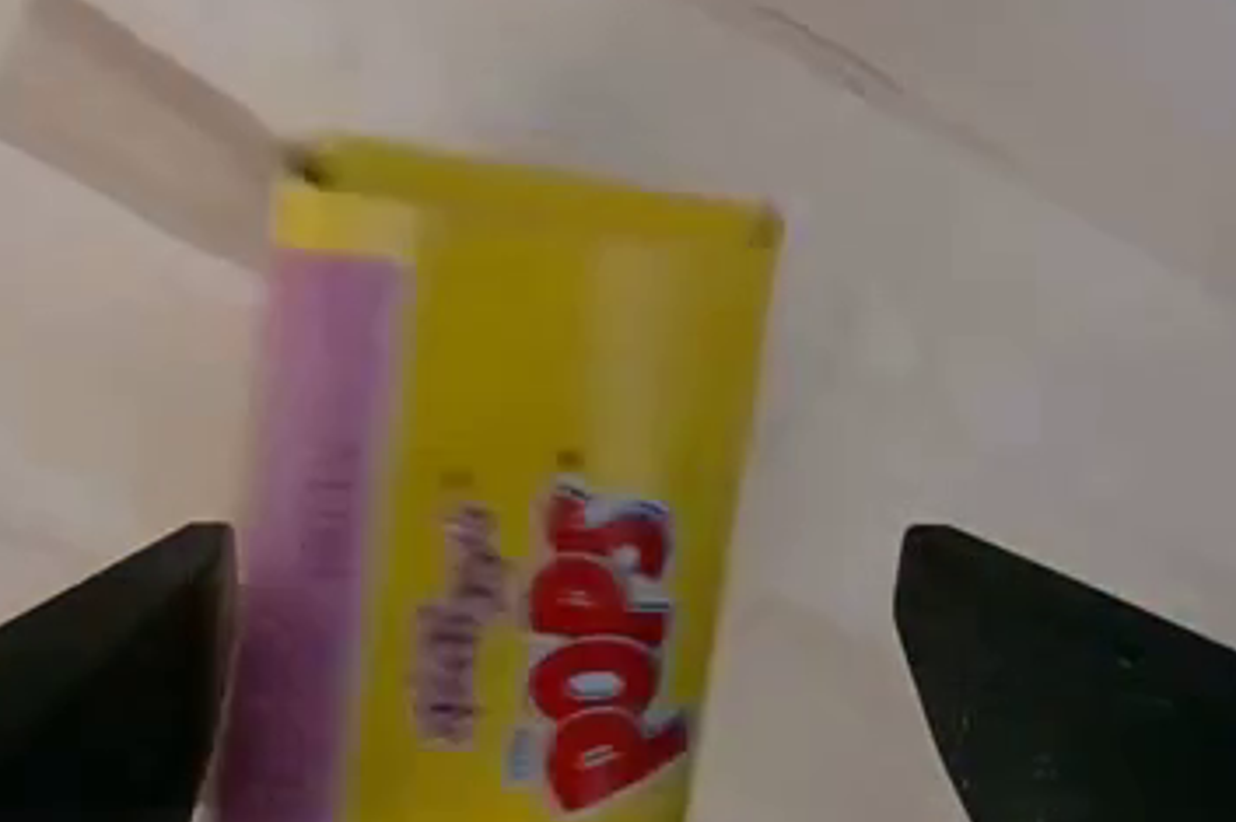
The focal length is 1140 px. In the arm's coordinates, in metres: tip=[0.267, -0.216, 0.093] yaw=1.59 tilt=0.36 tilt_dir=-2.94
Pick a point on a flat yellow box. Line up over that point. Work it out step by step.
Flat yellow box: pixel (491, 589)
Going straight down, the gripper lands at: (585, 582)
Gap right in the picture ~ -0.007 m
Gap up in the picture ~ 0.003 m
Picture right, in the arm's axes = (cos(yaw), sin(yaw)) = (cos(1.59), sin(1.59)) = (-0.019, 1.000)
Picture up, in the arm's axes = (-sin(yaw), cos(yaw)) = (-1.000, -0.019)
Move = gap right * picture right + gap up * picture up = -0.007 * (-0.019, 1.000) + 0.003 * (-1.000, -0.019) = (-0.003, -0.007) m
Target = tip + move = (0.267, -0.216) + (-0.003, -0.007) = (0.264, -0.223) m
Length of the move = sqrt((-0.003)**2 + (-0.007)**2) = 0.008 m
Lined up before moving (within 0.02 m)? 0.008 < 0.02, so yes
